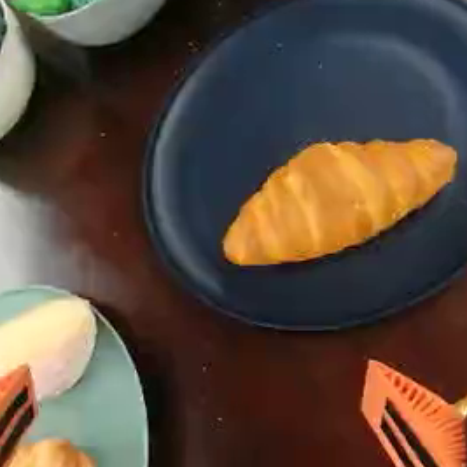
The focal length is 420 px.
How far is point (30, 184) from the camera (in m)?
0.408
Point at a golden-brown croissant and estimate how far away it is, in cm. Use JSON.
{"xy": [340, 200], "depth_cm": 23.9}
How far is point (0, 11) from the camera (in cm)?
38.3
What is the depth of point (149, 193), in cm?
32.9
